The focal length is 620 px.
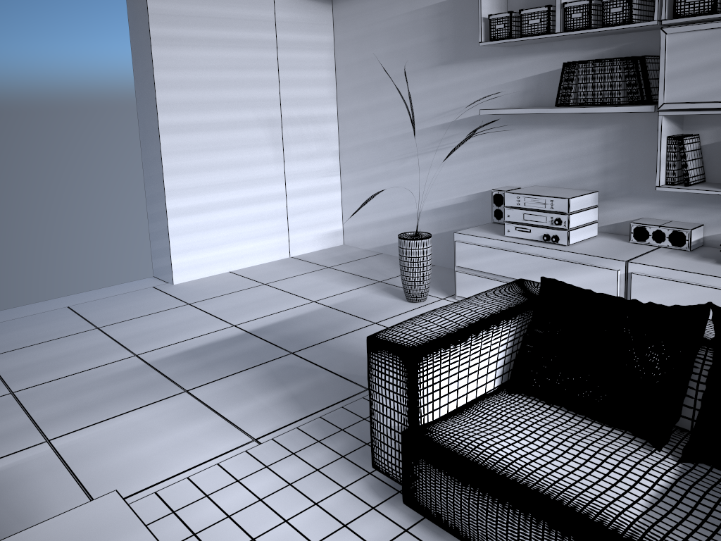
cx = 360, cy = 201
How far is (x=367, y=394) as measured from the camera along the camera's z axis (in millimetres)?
2795

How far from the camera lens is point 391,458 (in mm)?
2017

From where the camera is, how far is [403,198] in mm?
5074

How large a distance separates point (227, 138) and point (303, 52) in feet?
3.37

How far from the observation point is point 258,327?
371cm

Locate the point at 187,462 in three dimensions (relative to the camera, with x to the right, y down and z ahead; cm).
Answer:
(-65, 98, 232)

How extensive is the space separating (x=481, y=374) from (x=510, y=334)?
0.19 metres

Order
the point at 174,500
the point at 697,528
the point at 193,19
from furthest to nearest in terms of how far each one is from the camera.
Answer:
the point at 193,19 → the point at 174,500 → the point at 697,528

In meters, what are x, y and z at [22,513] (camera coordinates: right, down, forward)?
(-1.12, 1.04, 2.07)

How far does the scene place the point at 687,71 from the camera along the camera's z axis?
3038mm

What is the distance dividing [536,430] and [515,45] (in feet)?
9.24

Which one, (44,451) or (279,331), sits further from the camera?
(279,331)

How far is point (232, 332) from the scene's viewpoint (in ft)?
11.9

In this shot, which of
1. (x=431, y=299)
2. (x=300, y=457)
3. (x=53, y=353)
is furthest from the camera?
(x=431, y=299)

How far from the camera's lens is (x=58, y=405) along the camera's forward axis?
2820 mm

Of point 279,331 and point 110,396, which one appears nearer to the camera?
point 110,396

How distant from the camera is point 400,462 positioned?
1984 mm

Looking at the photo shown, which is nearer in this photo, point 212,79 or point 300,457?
point 300,457

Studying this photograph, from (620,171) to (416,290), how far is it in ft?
4.68

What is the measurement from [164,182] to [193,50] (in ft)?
3.30

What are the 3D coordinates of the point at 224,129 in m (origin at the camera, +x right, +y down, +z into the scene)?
(-1.06, -0.56, 4.83)

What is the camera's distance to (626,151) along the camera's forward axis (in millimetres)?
3627

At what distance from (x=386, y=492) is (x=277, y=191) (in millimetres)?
3392
